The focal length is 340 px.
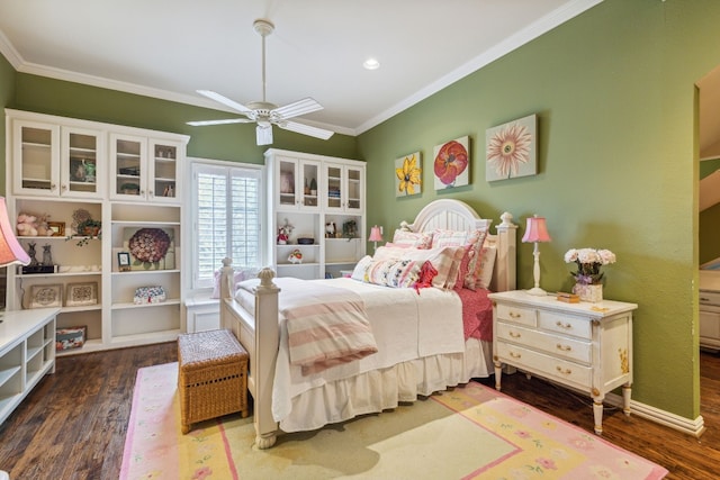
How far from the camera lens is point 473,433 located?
2119 mm

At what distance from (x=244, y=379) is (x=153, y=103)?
362 cm

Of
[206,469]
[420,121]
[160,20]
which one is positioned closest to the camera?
[206,469]

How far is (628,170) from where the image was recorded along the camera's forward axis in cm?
238

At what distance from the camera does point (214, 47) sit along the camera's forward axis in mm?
3203

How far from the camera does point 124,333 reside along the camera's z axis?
3982mm

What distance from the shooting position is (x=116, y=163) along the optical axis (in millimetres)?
3717

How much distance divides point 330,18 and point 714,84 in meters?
2.70

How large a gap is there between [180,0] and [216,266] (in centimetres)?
288

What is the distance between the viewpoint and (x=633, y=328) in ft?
7.75

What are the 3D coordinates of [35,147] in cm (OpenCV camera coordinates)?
(-330, -94, 347)

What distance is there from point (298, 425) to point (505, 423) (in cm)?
133

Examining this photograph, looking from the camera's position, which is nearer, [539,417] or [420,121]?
[539,417]

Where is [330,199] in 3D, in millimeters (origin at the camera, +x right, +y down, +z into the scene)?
(-436, -593, 5004)

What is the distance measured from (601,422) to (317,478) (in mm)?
1744

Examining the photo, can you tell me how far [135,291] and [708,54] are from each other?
5371 mm

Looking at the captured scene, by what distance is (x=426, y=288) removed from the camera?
2754mm

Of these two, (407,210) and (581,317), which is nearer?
(581,317)

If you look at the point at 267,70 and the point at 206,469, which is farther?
the point at 267,70

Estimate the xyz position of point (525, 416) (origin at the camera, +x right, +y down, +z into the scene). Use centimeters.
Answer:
(112, 119, 231)

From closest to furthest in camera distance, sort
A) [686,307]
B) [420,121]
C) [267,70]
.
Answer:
1. [686,307]
2. [267,70]
3. [420,121]

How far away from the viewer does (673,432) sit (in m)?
2.13

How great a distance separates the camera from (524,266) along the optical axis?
3.04 metres
